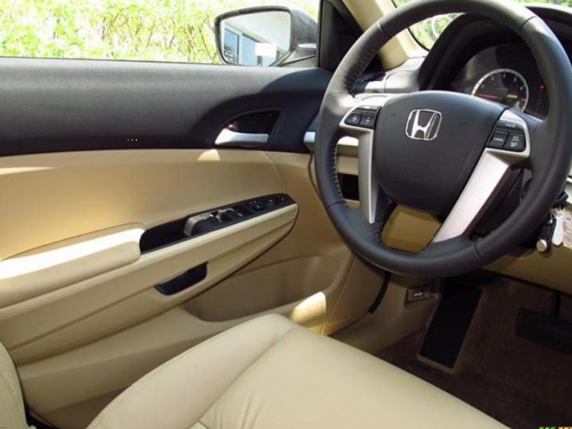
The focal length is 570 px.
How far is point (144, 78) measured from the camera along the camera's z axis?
132 cm

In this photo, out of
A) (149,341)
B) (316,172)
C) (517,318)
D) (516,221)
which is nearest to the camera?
(516,221)

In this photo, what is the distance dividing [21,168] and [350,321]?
1.03 m

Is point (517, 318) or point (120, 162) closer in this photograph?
point (120, 162)

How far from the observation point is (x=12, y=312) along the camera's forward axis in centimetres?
113

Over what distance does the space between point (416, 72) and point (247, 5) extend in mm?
573

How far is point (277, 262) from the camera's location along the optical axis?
1.61m

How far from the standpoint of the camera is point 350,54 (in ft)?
3.72

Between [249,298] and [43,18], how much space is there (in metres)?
0.88

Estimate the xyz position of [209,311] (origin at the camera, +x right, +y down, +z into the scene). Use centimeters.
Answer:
(-20, 25, 150)

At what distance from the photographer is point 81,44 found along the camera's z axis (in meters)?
1.40

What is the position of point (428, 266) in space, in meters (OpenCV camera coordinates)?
(0.24, 0.09, 0.97)

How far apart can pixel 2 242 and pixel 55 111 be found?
0.29 m

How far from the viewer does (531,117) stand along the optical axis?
3.11ft

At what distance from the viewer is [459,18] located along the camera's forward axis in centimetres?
126

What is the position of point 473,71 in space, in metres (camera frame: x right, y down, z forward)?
(0.44, -0.34, 1.36)

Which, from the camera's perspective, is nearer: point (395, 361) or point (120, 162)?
point (120, 162)

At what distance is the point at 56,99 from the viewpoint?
1.20 m

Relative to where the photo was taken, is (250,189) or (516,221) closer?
(516,221)

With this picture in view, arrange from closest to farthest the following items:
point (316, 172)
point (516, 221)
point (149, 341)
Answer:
point (516, 221), point (316, 172), point (149, 341)

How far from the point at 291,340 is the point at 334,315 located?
0.61 metres

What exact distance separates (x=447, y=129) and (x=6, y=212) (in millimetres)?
867

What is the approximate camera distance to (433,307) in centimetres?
188
